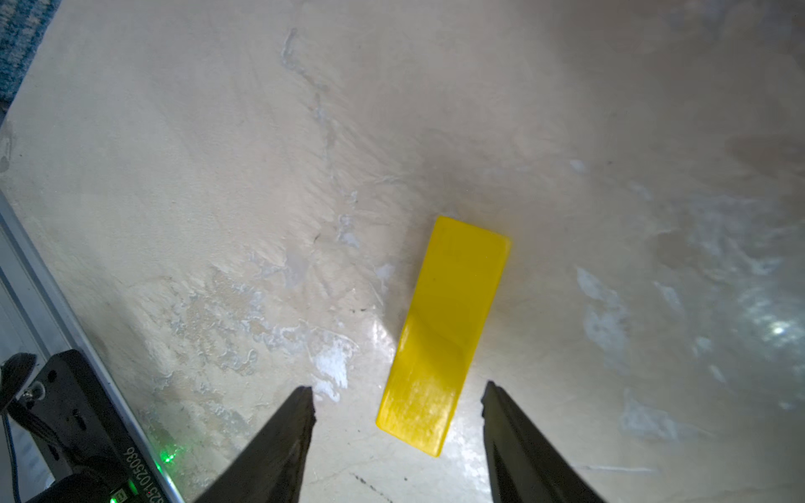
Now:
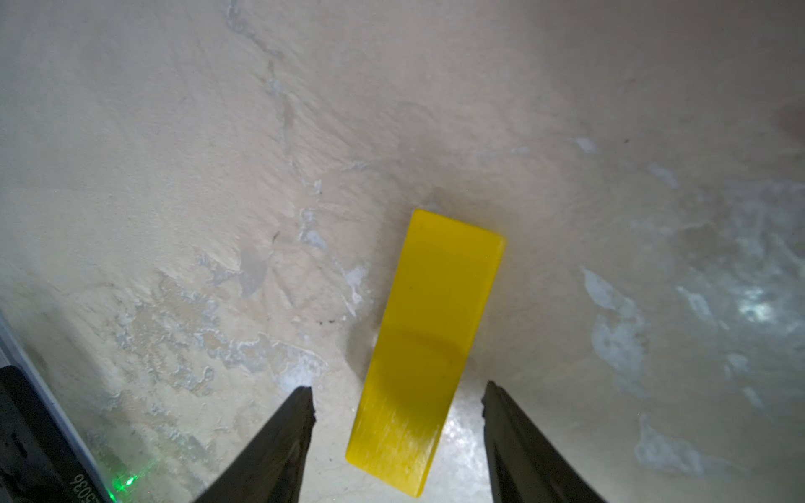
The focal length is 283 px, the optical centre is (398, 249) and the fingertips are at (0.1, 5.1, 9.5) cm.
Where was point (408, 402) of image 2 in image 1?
[429, 376]
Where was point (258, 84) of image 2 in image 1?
[306, 111]
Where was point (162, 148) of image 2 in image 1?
[221, 162]
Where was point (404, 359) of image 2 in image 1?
[426, 339]
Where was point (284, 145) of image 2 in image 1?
[326, 161]
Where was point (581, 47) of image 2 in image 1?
[573, 87]
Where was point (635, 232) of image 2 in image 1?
[617, 236]
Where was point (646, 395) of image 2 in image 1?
[629, 372]
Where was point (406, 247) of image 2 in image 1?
[430, 248]
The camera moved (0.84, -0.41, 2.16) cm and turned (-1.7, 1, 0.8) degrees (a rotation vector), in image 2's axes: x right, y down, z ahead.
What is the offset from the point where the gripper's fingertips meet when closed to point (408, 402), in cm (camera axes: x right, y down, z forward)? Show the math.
Match in image 1: (429, 376)
Lens distortion: small
Without the rotation = (429, 376) rotated by (1.7, -1, -0.8) degrees = (425, 365)
Disparity in y = 365 - 402 = -37 px
Pixels from centre = 365 - 249 = 116 px
Depth = (focal length · move down - pixels from centre · move ahead) / disparity = (283 · (-0.41) - 116 · 2.16) / (-37) = (-116.03 - 250.56) / (-37) = -366.59 / (-37) = 9.9 cm
Right of the camera ≈ 0.4 cm
Down from the camera ≈ 5.0 cm
From the fingertips = (right, down, depth) - fingertips = (0.4, 5.0, 9.9) - (0.1, 5.1, 9.5) = (0.3, -0.1, 0.4) cm
If I closed now, would that point be between the fingertips? yes
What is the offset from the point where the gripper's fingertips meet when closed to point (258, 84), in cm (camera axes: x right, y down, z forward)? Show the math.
Match in image 1: (306, 111)
Lens distortion: small
Without the rotation = (306, 111) rotated by (1.7, -1, -0.8) degrees = (297, 101)
Disparity in x = 297 - 258 = 39 px
Pixels from centre = 297 - 398 = -101 px
Depth = (focal length · move right - pixels from centre · move ahead) / disparity = (283 · 0.84 - (-101) · 2.16) / 39 = (237.72 - (-218.16)) / 39 = 455.88 / 39 = 11.7 cm
Right of the camera ≈ -5.8 cm
Down from the camera ≈ -6.4 cm
From the fingertips = (right, down, depth) - fingertips = (-5.8, -6.4, 11.7) - (0.1, 5.1, 9.5) = (-5.9, -11.5, 2.2) cm
If I closed now, would that point be between the fingertips? no
